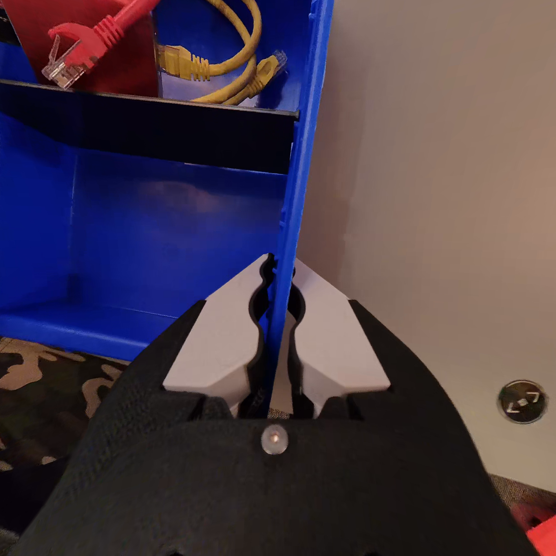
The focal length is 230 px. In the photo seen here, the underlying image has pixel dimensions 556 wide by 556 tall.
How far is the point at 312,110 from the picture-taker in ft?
0.297

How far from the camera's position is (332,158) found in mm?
183

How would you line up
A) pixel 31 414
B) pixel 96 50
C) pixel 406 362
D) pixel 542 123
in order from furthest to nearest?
pixel 31 414, pixel 542 123, pixel 96 50, pixel 406 362

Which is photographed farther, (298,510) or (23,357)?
(23,357)

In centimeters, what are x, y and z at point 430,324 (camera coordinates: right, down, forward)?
(12.0, 3.7, 18.4)

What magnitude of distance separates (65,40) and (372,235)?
0.686ft

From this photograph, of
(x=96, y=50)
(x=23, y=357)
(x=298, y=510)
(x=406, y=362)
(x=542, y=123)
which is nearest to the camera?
(x=298, y=510)

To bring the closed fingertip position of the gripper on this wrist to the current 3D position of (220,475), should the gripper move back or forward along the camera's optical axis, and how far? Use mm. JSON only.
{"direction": "back", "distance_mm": 108}

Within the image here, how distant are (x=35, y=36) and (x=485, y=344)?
0.334 metres

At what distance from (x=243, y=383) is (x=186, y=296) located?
0.464 feet

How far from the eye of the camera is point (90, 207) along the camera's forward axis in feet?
0.642

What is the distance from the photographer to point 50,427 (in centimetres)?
26.2

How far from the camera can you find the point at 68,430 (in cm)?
26.7

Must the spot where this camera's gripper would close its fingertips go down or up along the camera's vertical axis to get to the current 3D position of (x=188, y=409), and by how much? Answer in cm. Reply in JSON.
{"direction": "down", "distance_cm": 4.8}

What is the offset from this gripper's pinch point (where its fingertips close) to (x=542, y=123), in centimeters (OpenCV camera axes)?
(18.8, -9.5, 1.4)

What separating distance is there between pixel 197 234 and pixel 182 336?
12.9 cm

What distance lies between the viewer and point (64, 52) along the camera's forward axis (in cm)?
11.7

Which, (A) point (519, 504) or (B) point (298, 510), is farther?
(A) point (519, 504)

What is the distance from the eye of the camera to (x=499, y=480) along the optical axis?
809 mm

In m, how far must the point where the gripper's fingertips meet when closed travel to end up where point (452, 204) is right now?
0.139

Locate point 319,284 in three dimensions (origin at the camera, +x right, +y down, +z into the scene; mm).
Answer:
(19, 3, 104)

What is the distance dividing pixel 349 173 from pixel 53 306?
0.837 feet

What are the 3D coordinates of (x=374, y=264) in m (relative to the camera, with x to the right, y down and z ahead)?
(0.077, -0.011, 0.185)

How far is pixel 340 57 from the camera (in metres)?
0.177

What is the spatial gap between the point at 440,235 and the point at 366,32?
161 millimetres

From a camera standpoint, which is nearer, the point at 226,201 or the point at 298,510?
the point at 298,510

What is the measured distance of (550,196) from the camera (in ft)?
0.554
